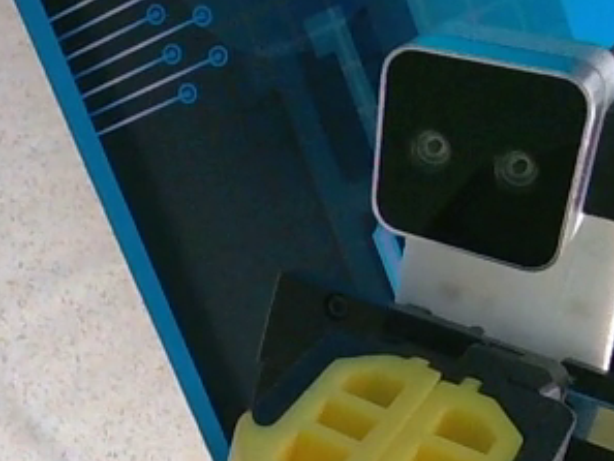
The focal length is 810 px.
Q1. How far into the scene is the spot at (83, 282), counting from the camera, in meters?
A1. roughly 0.624 meters

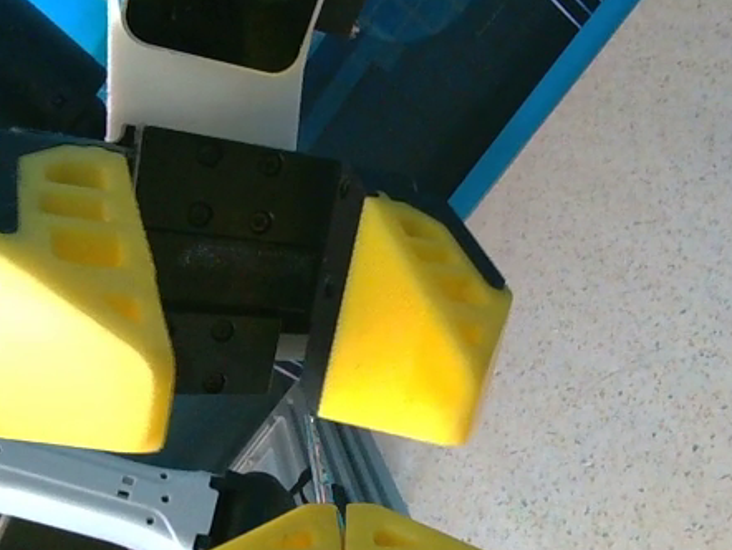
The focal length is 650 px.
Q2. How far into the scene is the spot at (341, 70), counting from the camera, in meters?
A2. roughly 0.714 meters

